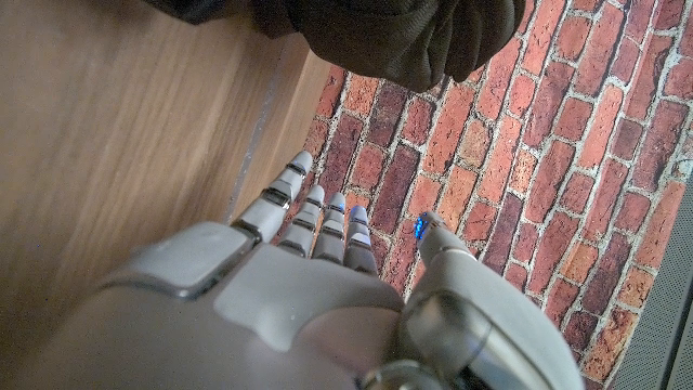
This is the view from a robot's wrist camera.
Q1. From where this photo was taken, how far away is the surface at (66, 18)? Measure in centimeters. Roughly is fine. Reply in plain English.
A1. From the viewpoint of this photo, the surface at (66, 18) is 7 centimeters away.

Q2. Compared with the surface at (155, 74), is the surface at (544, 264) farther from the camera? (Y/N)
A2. Y

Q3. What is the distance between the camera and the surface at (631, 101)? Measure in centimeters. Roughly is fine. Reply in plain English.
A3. Judging by eye, the surface at (631, 101) is 56 centimeters from the camera.

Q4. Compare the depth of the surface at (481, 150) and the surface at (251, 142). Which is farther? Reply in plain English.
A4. Between the surface at (481, 150) and the surface at (251, 142), the one lying at greater depth is the surface at (481, 150).

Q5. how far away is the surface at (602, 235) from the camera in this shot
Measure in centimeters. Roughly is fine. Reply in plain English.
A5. The distance from the camera to the surface at (602, 235) is 57 centimeters.

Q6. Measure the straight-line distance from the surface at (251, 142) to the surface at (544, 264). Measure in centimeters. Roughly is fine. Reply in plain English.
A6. The segment joining the surface at (251, 142) and the surface at (544, 264) has a length of 70 centimeters.

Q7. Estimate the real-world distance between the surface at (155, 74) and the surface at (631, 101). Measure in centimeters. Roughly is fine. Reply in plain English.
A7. The estimated distance from the surface at (631, 101) to the surface at (155, 74) is 89 centimeters.

